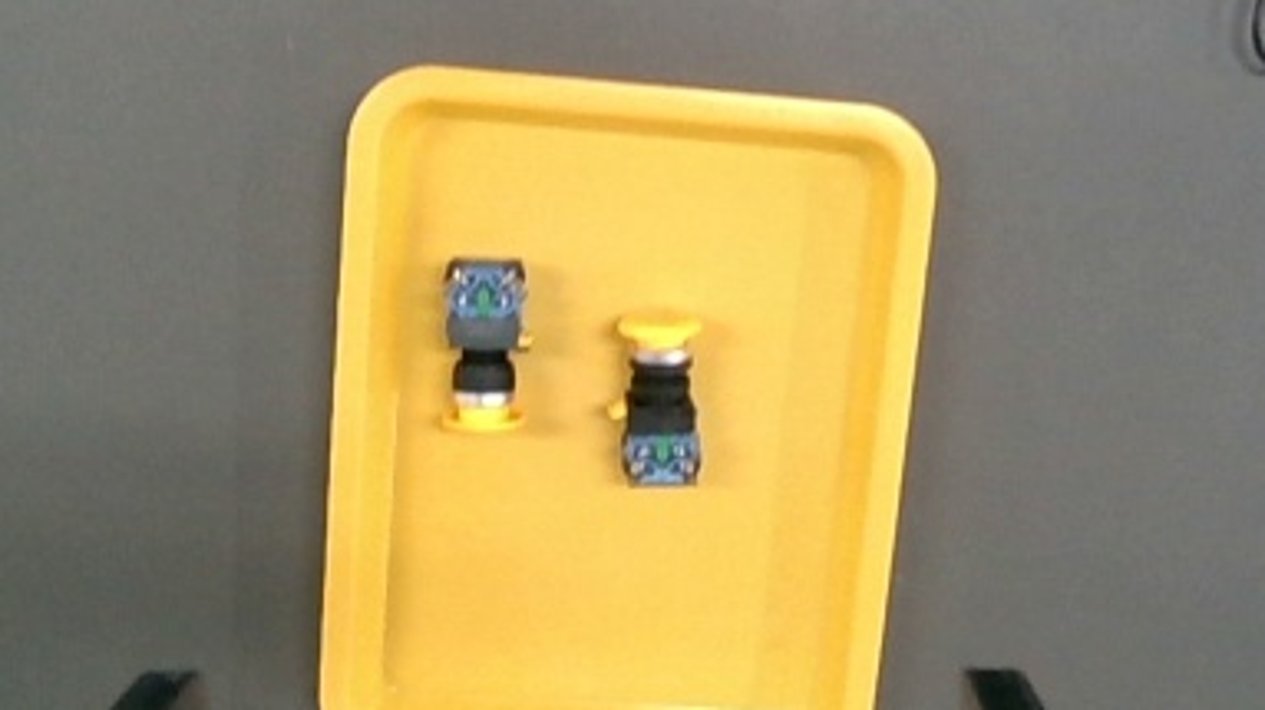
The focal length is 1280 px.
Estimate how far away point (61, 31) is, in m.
0.58
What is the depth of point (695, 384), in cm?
61.7
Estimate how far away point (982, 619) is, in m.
0.64
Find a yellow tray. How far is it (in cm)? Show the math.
Location: (543, 615)
Endpoints: (336, 411), (902, 458)
Apparent size = sqrt((902 - 336)^2 + (458 - 411)^2) = 568 px
Real size: about 26.3 cm
Distance from the camera = focal length * real size / apparent size = 1280 * 26.3 / 568 = 59.3 cm
